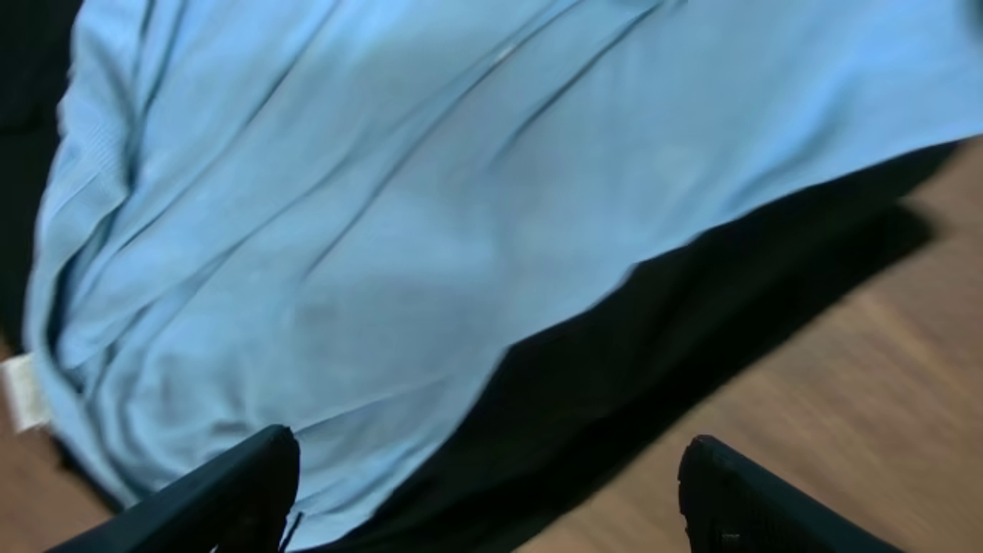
tool tip to the white tag, distance please
Tell me briefly.
22.1cm from the fingertips.
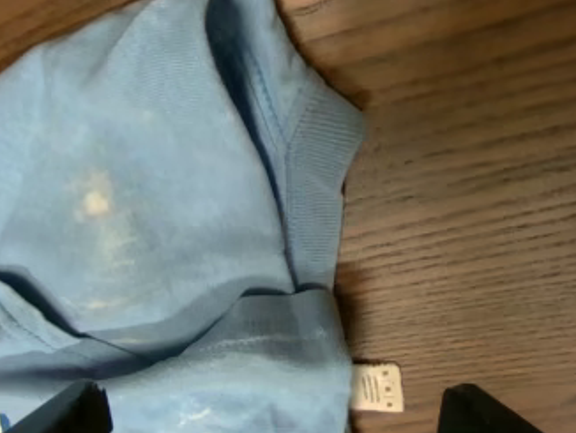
tool tip to the white tag seen at (377, 380), distance please
Tell me briefly.
13.4cm from the fingertips.
